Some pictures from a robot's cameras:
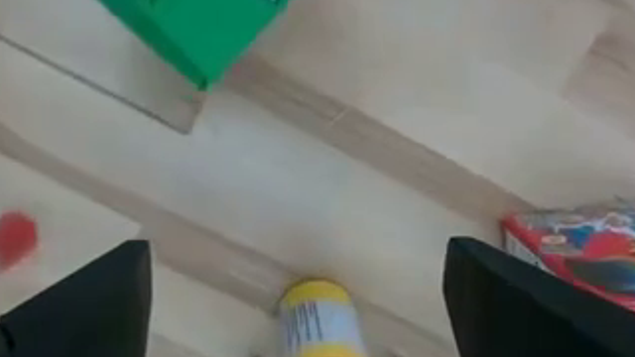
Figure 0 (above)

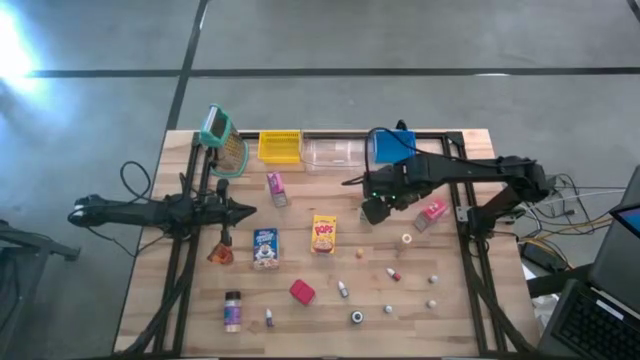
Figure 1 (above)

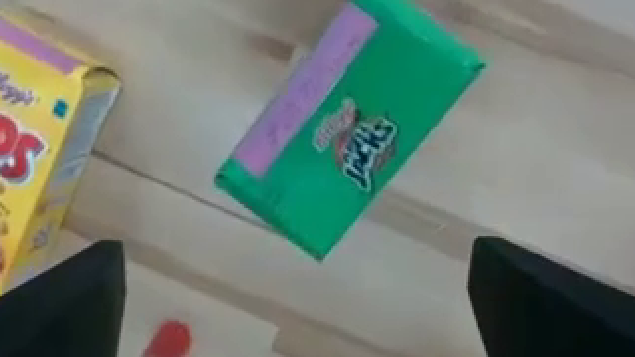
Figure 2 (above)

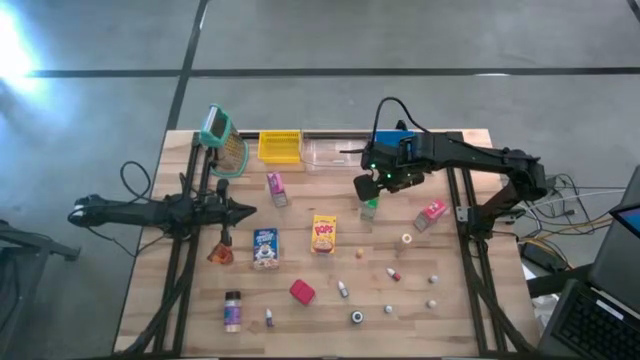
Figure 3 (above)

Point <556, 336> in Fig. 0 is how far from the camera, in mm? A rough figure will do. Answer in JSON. {"value_mm": 79}
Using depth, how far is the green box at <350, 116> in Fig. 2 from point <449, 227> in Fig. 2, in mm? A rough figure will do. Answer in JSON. {"value_mm": 146}
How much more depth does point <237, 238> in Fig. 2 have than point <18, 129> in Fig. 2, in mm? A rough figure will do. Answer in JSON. {"value_mm": 45}
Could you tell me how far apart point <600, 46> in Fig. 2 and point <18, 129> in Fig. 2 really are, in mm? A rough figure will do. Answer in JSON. {"value_mm": 255}
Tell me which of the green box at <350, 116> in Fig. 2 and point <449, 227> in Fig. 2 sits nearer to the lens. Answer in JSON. {"value": "green box at <350, 116> in Fig. 2"}
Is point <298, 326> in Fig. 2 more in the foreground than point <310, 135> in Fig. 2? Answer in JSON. {"value": false}
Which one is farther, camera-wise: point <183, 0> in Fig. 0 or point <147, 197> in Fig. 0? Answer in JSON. {"value": "point <147, 197> in Fig. 0"}
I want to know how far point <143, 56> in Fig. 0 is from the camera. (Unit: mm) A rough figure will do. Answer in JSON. {"value_mm": 260}
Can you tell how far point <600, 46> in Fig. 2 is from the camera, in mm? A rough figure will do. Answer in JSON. {"value_mm": 287}
